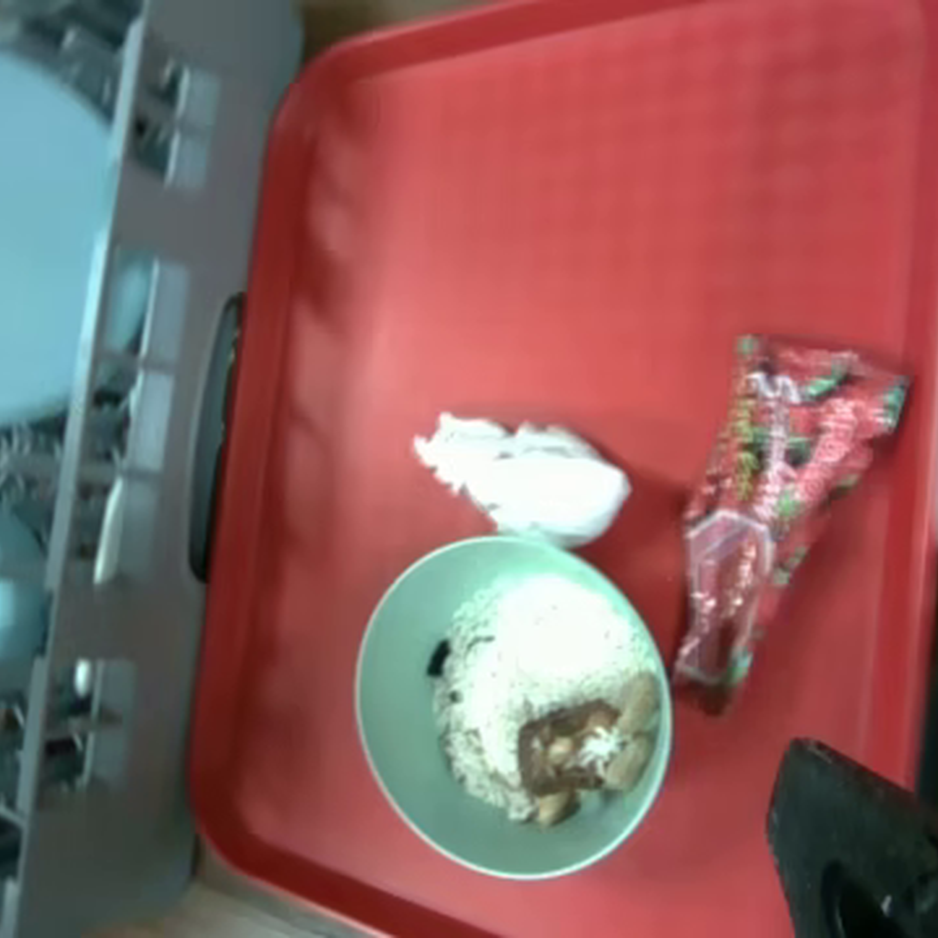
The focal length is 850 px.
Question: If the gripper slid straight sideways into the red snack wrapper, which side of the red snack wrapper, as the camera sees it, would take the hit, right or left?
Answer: Left

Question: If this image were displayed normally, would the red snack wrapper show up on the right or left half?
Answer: Right

